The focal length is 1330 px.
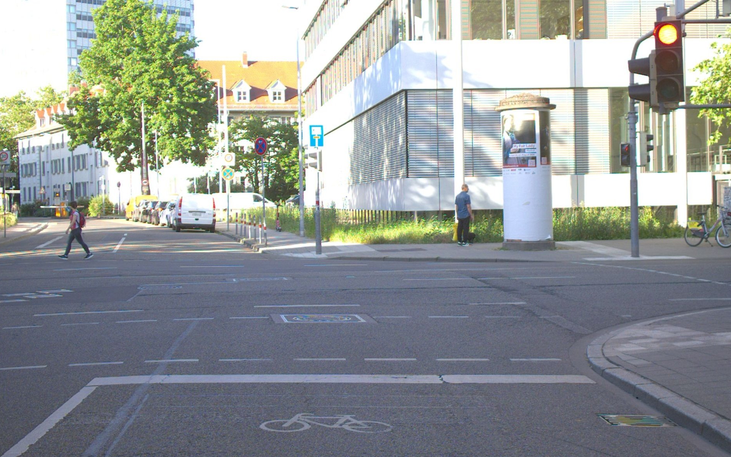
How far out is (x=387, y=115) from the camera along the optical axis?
55.6 m

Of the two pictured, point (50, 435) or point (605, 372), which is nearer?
point (50, 435)

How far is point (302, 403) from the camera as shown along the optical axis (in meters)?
10.2

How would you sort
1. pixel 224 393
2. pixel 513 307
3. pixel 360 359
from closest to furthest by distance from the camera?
pixel 224 393 < pixel 360 359 < pixel 513 307

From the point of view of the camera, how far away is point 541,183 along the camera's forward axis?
36.1 metres

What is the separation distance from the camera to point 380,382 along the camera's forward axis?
11415 mm

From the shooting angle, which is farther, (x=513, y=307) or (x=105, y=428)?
(x=513, y=307)

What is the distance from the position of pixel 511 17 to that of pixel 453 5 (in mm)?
2336

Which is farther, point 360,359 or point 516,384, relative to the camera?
point 360,359

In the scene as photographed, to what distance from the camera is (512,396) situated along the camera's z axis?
10662mm

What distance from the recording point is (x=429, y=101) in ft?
154

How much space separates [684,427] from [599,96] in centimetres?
3916

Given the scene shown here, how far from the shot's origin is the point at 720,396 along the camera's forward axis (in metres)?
10.2

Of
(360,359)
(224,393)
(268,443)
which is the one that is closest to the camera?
(268,443)

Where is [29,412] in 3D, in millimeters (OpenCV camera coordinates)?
(-2508, 1362, 9937)

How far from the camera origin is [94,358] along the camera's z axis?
13.2 metres

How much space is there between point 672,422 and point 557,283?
526 inches

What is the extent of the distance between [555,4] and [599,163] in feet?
27.5

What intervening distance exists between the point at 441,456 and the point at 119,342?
281 inches

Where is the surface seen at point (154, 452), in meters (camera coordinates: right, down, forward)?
(-1.30, 1.37, 8.23)

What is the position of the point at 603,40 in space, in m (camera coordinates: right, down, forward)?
(8.49, -6.67, 47.55)

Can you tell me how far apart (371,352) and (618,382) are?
108 inches

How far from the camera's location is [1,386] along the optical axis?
37.8 feet
